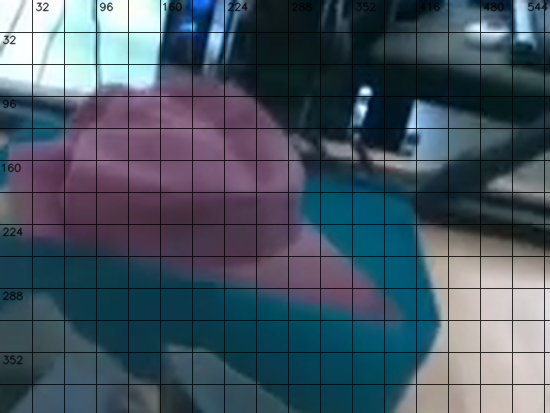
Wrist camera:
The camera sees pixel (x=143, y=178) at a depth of 43.2 centimeters.
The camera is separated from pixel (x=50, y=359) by 26.5 centimeters.
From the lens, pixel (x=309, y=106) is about 76.7 centimeters away.
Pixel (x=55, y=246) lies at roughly 43.5 centimeters from the camera.
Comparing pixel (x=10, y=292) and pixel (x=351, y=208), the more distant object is pixel (x=351, y=208).
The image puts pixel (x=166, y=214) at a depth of 43.8 centimeters.
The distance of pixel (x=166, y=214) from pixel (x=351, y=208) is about 20.1 centimeters.
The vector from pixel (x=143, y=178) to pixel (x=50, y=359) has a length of 17.7 centimeters.
